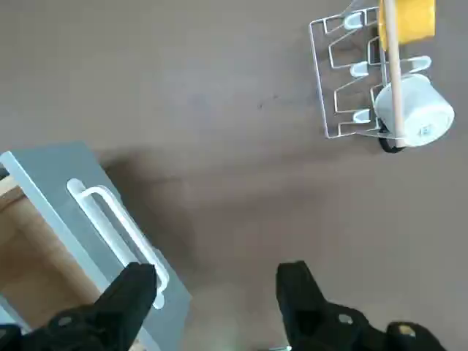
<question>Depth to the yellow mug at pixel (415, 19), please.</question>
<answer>0.395m</answer>
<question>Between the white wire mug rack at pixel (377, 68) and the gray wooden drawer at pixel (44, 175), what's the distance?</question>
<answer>0.589m</answer>
